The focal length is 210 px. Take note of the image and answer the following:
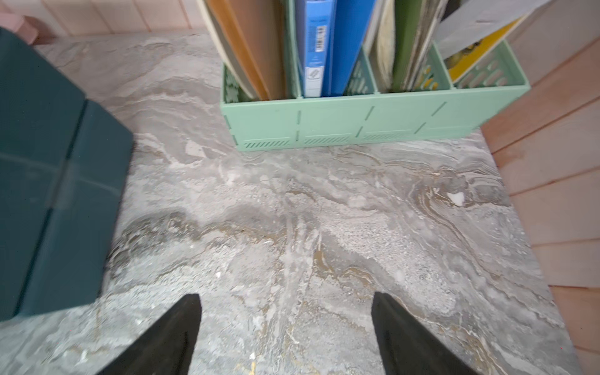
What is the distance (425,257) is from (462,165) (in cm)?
13.8

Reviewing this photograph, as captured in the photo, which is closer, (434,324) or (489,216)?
(434,324)

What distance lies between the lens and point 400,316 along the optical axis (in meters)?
0.074

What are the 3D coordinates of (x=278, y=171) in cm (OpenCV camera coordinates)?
(-1.4, -1.7, 28.9)

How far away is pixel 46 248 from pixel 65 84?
148 mm

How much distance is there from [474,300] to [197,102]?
439 millimetres

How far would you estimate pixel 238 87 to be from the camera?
0.846 ft

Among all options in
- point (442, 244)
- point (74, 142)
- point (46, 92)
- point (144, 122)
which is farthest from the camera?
point (144, 122)

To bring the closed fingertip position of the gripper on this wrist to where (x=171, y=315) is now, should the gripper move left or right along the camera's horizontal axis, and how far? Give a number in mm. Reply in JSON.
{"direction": "left", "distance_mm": 44}

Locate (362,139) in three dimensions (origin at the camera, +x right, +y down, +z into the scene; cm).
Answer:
(10.1, -5.7, 28.5)

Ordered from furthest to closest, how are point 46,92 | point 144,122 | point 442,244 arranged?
point 144,122
point 442,244
point 46,92

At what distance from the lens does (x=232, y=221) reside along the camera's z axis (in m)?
0.267

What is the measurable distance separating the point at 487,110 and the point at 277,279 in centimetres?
30.5

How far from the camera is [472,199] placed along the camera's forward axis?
10.94 inches

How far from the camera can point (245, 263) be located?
25.0cm

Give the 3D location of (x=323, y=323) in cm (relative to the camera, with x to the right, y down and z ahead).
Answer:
(3.9, 14.2, 23.0)

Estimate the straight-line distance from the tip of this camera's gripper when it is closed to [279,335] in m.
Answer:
0.166

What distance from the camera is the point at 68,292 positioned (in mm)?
207

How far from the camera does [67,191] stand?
0.683 feet

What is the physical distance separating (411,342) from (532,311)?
0.300 meters

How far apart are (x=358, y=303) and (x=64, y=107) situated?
35.9 centimetres

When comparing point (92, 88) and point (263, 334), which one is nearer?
point (263, 334)

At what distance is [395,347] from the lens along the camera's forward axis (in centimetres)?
7.9

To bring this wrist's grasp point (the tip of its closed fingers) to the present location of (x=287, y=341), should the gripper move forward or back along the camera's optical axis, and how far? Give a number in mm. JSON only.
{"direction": "forward", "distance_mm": 129}

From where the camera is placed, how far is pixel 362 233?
0.863ft

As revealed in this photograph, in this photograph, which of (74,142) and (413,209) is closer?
(74,142)

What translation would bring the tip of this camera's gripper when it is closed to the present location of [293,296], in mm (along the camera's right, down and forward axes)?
(6, 68, 144)
